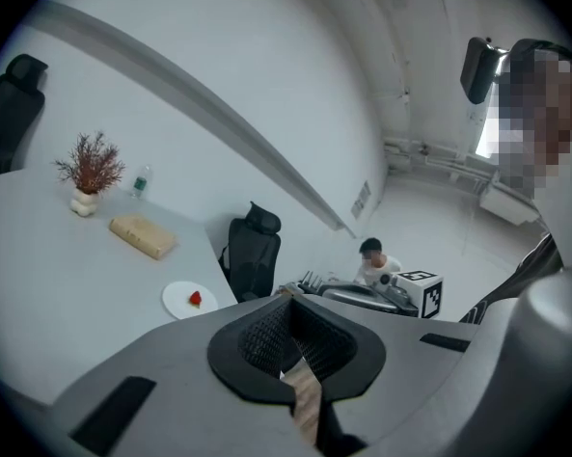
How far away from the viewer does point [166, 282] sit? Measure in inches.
It's 13 in away.
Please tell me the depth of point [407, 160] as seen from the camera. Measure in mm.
It's 1951 mm away.
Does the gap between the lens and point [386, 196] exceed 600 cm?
No.
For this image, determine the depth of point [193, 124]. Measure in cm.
Roughly 68 cm.
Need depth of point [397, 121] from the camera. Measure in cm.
Around 148 cm.
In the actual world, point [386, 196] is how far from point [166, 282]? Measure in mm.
Around 3284 mm, point to point.
